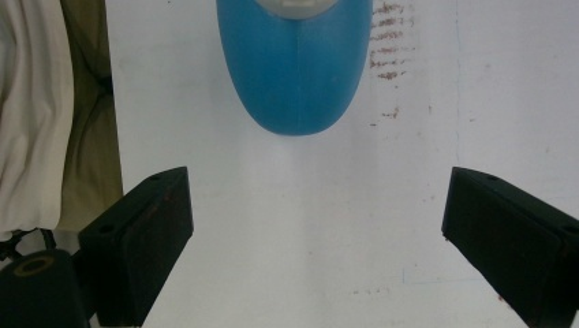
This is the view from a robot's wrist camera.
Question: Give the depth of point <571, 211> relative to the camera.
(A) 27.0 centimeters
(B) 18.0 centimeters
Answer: A

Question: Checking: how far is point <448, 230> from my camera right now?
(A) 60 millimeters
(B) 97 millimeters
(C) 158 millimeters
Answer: B

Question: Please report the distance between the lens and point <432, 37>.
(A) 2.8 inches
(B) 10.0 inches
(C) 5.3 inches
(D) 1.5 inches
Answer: B

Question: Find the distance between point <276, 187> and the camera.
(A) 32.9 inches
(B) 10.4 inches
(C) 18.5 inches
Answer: B

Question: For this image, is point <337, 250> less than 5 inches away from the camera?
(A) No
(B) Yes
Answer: A

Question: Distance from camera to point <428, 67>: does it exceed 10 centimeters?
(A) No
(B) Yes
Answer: B

